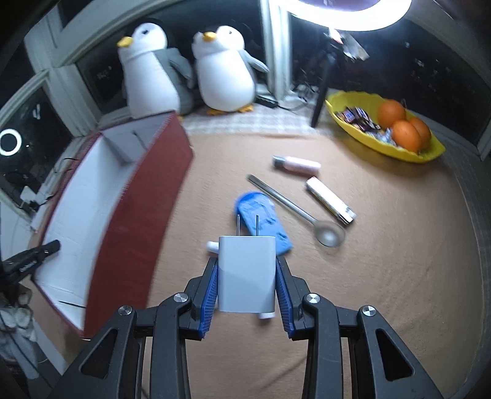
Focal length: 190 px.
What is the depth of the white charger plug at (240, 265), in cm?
11.3
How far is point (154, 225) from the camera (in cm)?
22.2
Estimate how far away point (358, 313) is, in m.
0.07
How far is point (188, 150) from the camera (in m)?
0.30
